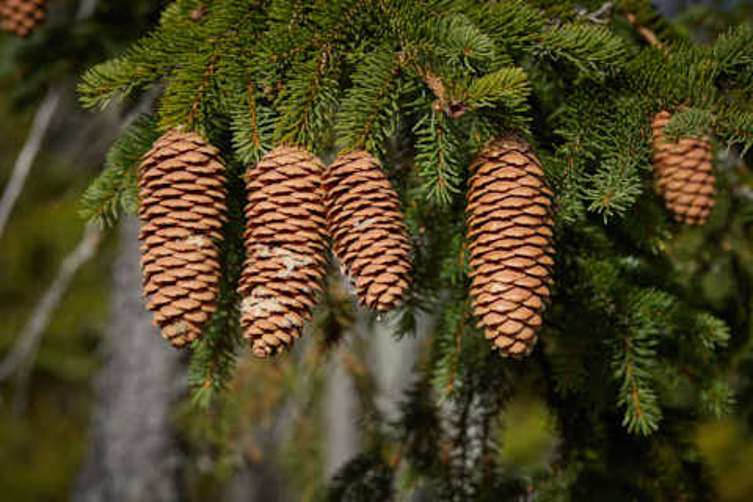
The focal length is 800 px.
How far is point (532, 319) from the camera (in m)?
0.405
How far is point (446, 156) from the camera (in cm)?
43.3
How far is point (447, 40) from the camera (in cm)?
42.6
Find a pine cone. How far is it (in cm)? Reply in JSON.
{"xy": [509, 243], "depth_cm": 41.0}
